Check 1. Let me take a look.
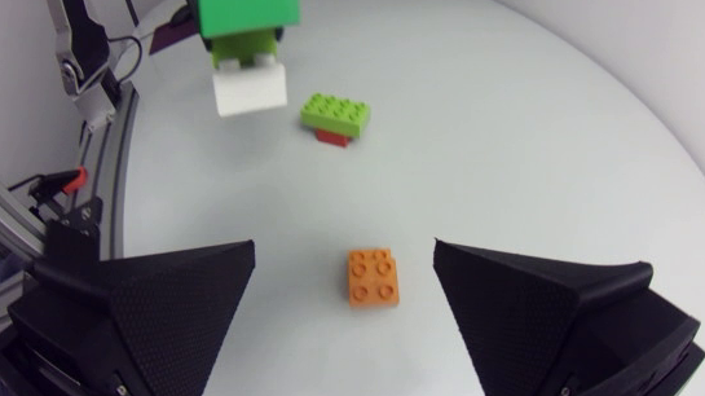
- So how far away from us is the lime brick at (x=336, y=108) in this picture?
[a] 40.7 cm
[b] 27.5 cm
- b
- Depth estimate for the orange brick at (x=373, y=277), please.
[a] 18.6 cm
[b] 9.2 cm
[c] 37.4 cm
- a
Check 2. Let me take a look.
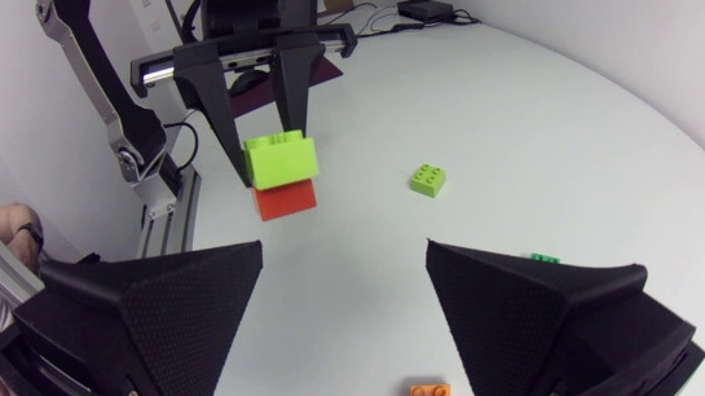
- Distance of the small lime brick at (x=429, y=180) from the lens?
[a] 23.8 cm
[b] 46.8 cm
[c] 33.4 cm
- c
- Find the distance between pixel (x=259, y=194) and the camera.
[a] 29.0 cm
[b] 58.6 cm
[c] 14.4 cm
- c
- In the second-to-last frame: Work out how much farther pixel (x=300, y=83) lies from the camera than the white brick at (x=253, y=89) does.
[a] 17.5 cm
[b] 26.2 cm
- b
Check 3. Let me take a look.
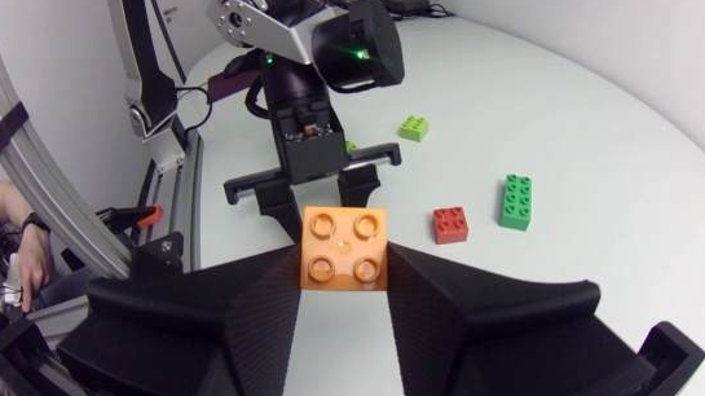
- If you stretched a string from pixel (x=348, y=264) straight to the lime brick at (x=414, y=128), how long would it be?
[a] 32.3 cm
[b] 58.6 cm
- a
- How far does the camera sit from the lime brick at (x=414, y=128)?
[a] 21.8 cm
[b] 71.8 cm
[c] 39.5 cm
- c
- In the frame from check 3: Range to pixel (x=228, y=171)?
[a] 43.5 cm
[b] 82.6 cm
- a
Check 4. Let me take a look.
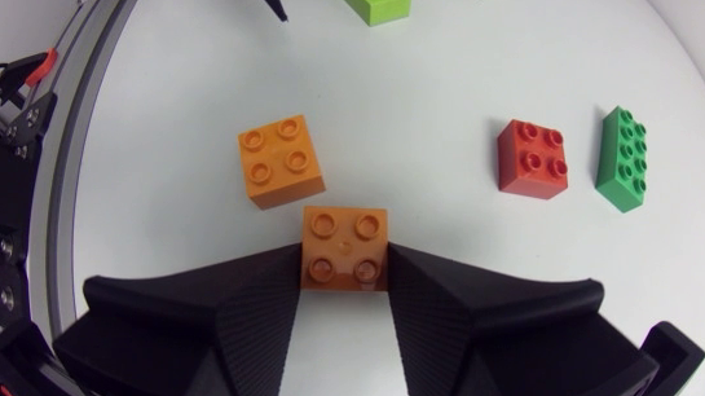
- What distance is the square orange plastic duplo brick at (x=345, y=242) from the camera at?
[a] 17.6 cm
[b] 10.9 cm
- b
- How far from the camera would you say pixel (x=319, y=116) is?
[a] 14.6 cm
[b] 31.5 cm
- a
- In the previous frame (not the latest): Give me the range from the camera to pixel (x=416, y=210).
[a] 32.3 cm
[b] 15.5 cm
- a
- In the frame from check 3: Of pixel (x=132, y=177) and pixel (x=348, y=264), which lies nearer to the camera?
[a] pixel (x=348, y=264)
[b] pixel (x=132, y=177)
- a
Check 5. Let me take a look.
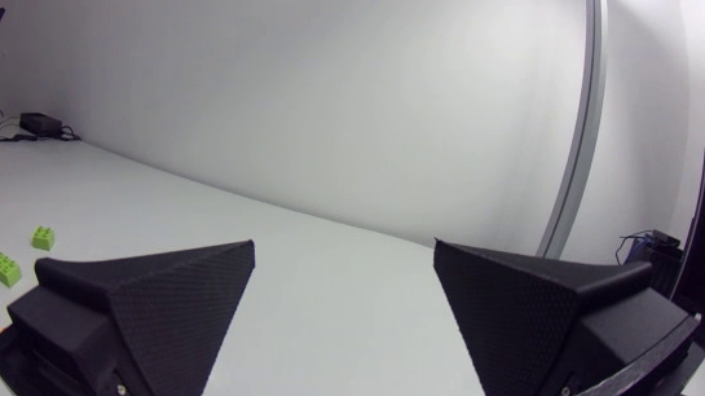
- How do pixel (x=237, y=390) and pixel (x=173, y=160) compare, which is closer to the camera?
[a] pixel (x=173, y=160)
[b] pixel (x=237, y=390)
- b
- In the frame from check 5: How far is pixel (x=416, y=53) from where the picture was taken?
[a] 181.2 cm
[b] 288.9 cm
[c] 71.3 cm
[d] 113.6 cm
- c
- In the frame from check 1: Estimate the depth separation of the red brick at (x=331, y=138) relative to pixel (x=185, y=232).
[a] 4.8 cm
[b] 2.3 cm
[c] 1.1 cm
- a
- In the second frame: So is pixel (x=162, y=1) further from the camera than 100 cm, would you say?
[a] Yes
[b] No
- a
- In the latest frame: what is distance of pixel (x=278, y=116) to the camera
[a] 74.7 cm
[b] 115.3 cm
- a
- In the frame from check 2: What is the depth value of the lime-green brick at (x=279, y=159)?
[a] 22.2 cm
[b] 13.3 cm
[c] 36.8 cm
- b
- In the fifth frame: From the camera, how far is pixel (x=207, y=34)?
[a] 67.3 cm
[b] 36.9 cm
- a
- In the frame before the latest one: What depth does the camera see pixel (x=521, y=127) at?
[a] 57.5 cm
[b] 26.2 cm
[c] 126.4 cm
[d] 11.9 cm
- d
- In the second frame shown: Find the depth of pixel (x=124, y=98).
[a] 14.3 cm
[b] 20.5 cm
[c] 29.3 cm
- c
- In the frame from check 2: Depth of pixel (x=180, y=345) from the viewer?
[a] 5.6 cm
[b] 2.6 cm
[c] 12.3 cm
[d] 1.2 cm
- a
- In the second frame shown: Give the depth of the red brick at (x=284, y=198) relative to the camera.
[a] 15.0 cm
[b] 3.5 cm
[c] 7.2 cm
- a
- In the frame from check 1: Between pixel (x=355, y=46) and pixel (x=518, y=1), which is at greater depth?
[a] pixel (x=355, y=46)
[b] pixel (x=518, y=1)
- b
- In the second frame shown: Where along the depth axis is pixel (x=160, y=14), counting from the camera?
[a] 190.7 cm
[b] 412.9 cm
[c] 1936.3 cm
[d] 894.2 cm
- a
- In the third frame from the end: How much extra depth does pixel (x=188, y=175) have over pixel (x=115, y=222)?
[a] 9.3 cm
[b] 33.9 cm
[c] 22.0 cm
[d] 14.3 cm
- a
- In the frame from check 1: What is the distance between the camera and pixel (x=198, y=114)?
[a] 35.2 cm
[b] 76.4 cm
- a
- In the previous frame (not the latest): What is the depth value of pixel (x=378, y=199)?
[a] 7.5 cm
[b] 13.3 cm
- b
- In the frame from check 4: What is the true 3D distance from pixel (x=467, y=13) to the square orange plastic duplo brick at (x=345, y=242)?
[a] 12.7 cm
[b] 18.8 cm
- b
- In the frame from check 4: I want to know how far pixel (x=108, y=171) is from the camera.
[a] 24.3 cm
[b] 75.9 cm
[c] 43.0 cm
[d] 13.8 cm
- d
